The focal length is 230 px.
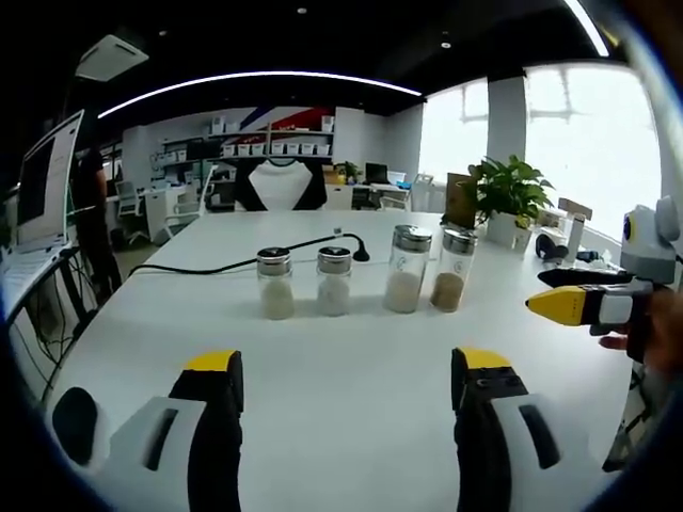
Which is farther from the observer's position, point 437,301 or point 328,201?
point 328,201

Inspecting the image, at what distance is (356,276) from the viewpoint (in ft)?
1.398

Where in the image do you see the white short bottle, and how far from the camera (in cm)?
[333, 281], 28.7 cm

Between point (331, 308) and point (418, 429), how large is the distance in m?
0.194

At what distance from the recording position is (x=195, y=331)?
0.761 feet

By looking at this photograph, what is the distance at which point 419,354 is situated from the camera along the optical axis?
0.240m

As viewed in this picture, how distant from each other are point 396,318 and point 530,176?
2.628 ft

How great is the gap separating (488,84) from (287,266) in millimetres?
3435

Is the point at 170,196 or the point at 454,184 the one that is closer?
the point at 454,184

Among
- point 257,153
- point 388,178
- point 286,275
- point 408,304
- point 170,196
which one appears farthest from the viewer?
point 257,153

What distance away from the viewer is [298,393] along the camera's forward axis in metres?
0.181

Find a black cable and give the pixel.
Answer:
(208,272)

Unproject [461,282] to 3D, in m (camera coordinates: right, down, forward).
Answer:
(0.173, 0.043, 0.311)

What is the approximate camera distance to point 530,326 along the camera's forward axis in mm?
274

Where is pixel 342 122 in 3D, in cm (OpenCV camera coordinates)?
(-15.0, -304.9, 454.7)

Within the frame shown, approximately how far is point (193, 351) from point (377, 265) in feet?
1.266

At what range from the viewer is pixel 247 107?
3.924 metres

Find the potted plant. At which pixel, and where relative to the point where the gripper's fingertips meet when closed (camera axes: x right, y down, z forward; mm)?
[509, 196], offset (612, -268, 546)

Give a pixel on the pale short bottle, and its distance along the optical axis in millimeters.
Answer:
(275, 283), 266 millimeters

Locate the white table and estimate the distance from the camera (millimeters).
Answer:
(352, 357), 233 millimeters

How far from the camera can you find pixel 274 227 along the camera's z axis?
0.705m

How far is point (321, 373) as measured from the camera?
0.684 ft
